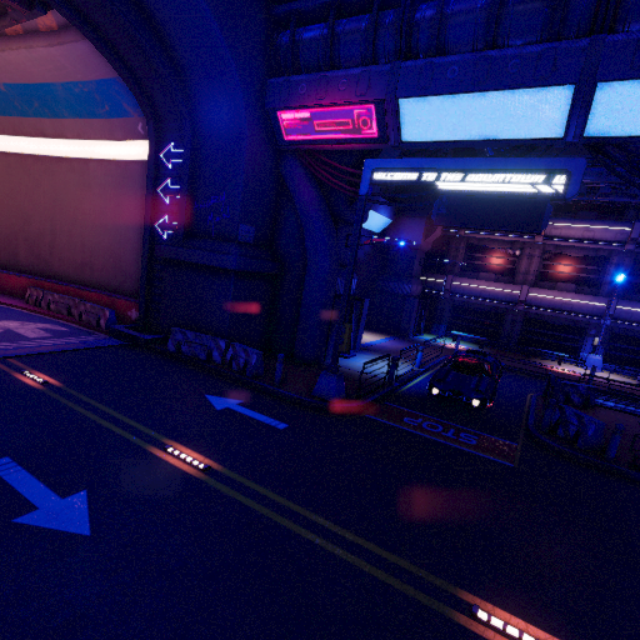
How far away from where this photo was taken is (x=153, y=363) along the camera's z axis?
1398 cm

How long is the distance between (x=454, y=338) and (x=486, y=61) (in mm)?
20707

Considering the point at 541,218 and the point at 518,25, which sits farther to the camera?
the point at 518,25

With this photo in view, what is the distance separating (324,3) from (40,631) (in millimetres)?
17109

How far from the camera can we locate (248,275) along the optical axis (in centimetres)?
1576

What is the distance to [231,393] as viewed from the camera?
40.4 ft

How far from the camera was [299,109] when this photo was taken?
1475 centimetres

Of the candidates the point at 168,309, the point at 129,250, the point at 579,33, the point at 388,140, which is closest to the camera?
the point at 579,33

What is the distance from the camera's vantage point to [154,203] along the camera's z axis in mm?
17259

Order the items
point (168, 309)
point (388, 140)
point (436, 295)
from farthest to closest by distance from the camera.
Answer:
point (436, 295) → point (168, 309) → point (388, 140)

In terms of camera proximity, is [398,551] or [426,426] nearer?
[398,551]

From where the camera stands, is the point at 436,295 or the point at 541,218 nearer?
the point at 541,218

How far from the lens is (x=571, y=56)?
35.8ft

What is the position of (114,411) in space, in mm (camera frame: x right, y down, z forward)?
(-5191, 2328, 9531)

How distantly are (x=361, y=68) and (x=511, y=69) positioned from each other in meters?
4.42

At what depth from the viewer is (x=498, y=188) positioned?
1049cm

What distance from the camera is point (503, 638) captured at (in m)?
5.07

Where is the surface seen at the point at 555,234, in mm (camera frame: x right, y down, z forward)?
(15527, -5533, 28488)

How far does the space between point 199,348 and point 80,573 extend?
10.5 meters

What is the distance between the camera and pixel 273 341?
58.3ft

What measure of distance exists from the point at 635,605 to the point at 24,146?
29.0 metres

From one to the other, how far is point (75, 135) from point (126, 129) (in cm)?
354

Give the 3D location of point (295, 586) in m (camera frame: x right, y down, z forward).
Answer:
(-0.35, 3.68, 5.22)
